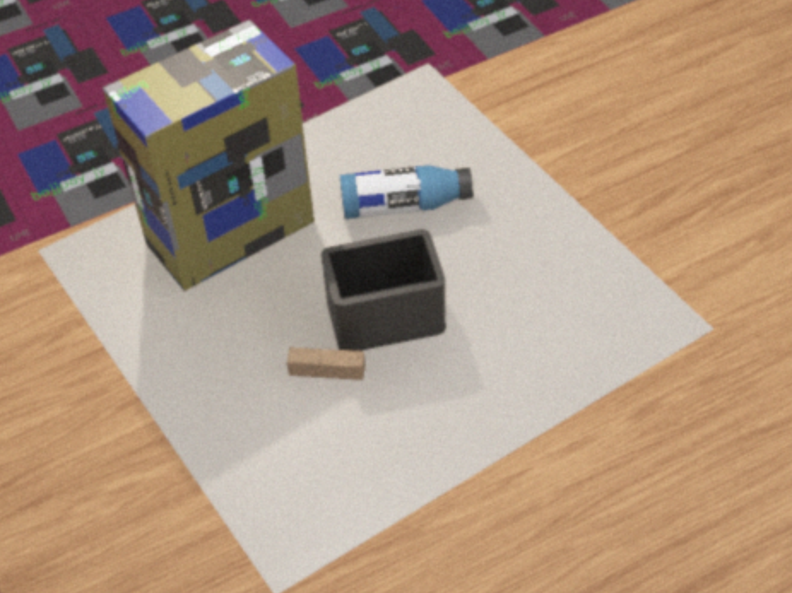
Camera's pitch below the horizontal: 50 degrees
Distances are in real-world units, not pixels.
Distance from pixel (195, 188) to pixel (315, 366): 183 mm
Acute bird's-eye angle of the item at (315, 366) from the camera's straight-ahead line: 81 degrees
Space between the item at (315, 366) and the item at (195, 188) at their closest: 125 mm
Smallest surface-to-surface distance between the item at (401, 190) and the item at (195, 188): 28 mm
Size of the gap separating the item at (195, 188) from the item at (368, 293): 86 mm
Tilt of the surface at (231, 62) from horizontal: 0 degrees
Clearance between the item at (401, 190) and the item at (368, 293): 71 mm
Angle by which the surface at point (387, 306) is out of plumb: 1 degree
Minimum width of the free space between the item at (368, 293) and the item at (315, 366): 12 mm
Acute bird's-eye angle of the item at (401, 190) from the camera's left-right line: 7 degrees
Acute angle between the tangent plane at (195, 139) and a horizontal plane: 90 degrees
